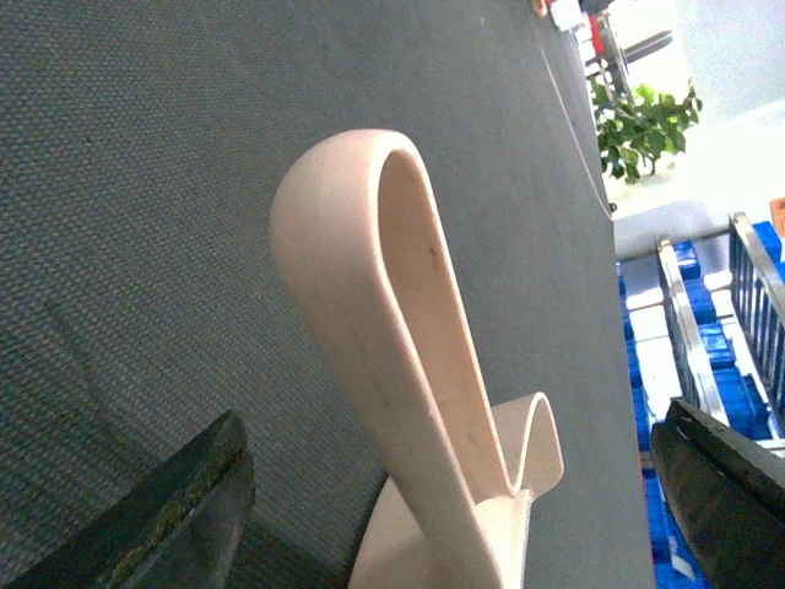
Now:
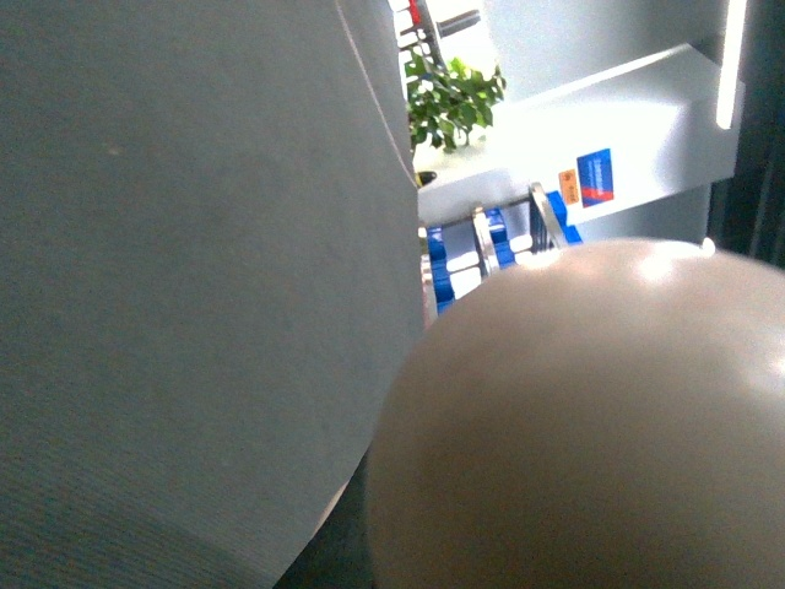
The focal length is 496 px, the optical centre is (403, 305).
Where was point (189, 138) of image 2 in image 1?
[462, 186]
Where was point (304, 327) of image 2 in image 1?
[541, 354]
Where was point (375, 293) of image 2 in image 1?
[587, 327]
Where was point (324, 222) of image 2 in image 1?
[547, 257]
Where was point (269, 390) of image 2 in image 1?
hidden
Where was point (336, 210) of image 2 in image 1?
[554, 245]
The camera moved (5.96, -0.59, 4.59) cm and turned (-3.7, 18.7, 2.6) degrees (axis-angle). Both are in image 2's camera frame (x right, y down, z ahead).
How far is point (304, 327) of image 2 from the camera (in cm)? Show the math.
Match in image 1: (541, 354)
Lens distortion: small
With the camera's turn undone = (541, 354) rotated by (3.7, -18.7, -2.6) degrees = (377, 318)
Disparity in x = 377 - 304 = 73 px
Pixels from centre = 377 - 403 = -26 px
Depth = (focal length * move right - pixels from centre * move ahead) / disparity = (496 * 5.96 - (-26) * 4.59) / 73 = (2956.16 - (-119.34)) / 73 = 3075.5 / 73 = 42.1 cm
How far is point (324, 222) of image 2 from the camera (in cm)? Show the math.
Match in image 1: (547, 257)
Lens distortion: small
With the camera's turn undone = (547, 257) rotated by (3.7, -18.7, -2.6) degrees = (379, 224)
Disparity in x = 379 - 324 = 55 px
Pixels from centre = 379 - 403 = -24 px
Depth = (focal length * move right - pixels from centre * move ahead) / disparity = (496 * 5.96 - (-24) * 4.59) / 55 = (2956.16 - (-110.16)) / 55 = 3066.32 / 55 = 55.8 cm
